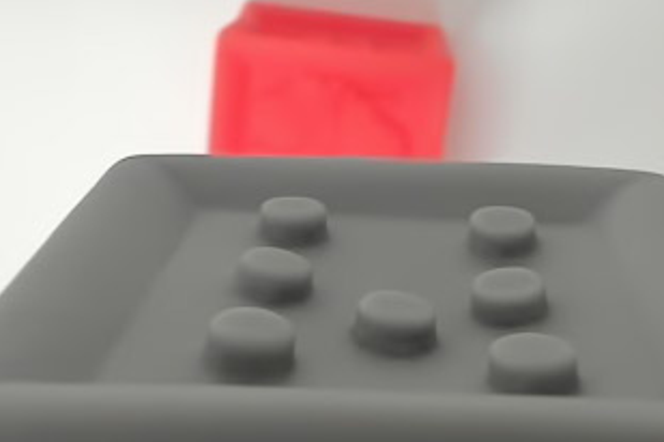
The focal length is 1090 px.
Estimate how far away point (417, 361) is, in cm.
7.7
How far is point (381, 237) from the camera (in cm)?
9.7
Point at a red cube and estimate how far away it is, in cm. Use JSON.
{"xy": [321, 84], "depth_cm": 24.7}
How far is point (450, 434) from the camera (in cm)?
6.9
